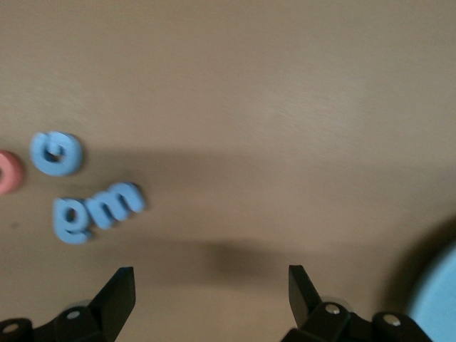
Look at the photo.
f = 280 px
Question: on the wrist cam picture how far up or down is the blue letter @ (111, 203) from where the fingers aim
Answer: Up by 3.3cm.

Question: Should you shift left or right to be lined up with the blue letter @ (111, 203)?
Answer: Left.

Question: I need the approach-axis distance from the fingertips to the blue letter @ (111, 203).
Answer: Approximately 3.9cm.

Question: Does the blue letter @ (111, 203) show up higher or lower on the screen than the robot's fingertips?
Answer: Higher.

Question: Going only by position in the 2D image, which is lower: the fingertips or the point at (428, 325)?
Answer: The point at (428, 325).

